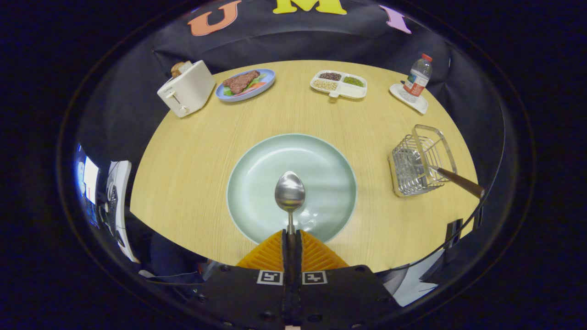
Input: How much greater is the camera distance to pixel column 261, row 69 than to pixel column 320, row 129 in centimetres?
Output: Roughly 11.6 cm.
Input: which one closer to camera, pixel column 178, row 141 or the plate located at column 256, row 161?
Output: The plate located at column 256, row 161.
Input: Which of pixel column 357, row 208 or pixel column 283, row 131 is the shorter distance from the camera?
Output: Pixel column 357, row 208.
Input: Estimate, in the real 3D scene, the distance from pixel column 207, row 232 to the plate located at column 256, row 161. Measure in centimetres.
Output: Roughly 18.1 cm.
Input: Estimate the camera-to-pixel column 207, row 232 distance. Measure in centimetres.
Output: Roughly 21.0 cm.
